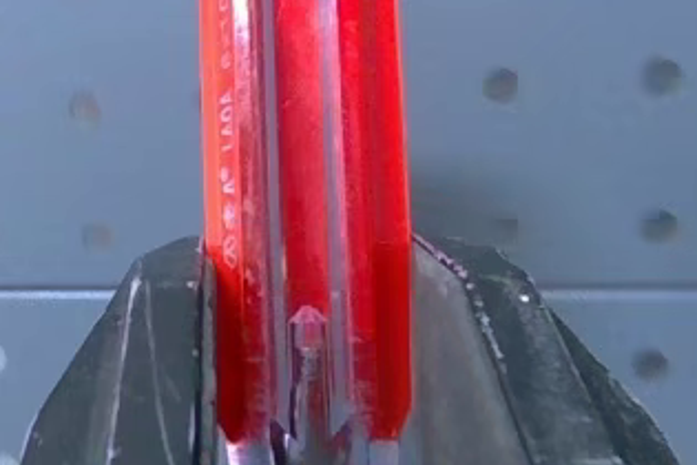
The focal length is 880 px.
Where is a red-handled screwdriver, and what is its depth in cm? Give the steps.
Location: (302, 162)
Edge pixels: (214, 274), (411, 264)
Span in the image = √((411 − 214)² + (274 − 264)²) = 197 px
Actual span ≈ 2.1 cm
Depth = focal length × actual span / span in the image = 880 × 2.1 / 197 = 9.4 cm
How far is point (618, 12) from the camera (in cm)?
13.4
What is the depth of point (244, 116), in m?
0.095
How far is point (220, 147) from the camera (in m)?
0.097
